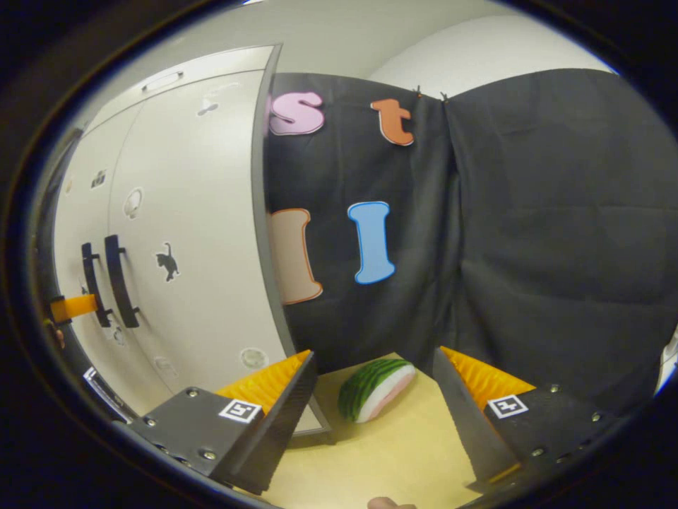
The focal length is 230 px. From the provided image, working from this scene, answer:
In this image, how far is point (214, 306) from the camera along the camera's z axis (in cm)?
25.1

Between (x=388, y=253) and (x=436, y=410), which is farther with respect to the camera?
(x=388, y=253)

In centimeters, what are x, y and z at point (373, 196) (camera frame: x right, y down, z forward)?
(11.0, -21.3, 71.3)

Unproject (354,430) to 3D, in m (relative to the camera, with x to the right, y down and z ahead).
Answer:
(0.016, 0.469, 0.386)

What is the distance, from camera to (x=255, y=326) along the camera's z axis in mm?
268

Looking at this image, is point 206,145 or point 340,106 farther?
point 340,106

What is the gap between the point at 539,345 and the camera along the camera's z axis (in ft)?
1.612

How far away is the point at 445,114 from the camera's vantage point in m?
0.813

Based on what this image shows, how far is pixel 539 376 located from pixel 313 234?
0.971 metres

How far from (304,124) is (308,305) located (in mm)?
647

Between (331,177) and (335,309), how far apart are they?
1.499ft

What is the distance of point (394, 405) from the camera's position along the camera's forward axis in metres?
0.450

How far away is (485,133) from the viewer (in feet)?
2.157

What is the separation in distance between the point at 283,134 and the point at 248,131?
1.370 feet

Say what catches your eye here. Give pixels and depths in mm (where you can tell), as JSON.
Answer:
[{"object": "wooden table", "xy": [385, 460]}, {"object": "watermelon slice", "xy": [376, 389], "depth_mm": 423}]

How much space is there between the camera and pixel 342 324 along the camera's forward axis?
0.701 m

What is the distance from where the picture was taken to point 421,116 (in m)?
0.764

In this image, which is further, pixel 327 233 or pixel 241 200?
pixel 327 233
